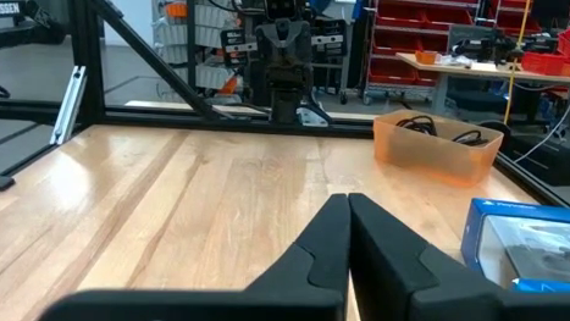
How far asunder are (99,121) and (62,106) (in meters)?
0.079

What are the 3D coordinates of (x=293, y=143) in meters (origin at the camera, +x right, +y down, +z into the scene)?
(0.017, -0.032, 0.716)

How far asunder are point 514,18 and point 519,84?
1.378m

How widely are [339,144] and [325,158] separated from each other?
7.5cm

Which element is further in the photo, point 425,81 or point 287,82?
point 425,81

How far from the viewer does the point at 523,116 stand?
3.587 metres

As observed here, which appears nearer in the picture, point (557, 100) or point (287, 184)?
point (287, 184)

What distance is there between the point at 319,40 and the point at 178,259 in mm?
369

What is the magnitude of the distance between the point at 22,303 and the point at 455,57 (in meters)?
2.736

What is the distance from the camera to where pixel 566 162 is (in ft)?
8.445

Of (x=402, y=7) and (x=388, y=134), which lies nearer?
(x=388, y=134)

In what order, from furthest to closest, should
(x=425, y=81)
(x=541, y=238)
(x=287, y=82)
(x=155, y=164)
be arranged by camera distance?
(x=425, y=81)
(x=287, y=82)
(x=155, y=164)
(x=541, y=238)

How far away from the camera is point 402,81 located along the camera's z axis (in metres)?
4.316

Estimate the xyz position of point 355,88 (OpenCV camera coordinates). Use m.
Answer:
(0.831, -0.841, 4.532)

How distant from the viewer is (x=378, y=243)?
0.075 meters

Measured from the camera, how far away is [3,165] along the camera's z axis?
0.616m

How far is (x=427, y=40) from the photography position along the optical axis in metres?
3.899

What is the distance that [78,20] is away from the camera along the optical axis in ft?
2.218

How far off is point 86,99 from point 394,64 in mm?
4000

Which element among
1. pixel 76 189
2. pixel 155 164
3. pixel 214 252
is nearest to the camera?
pixel 214 252

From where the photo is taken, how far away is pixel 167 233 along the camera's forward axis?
429 millimetres

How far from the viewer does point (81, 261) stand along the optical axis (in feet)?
1.241

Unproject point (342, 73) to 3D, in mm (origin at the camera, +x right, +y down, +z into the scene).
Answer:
(649, -974, 4362)
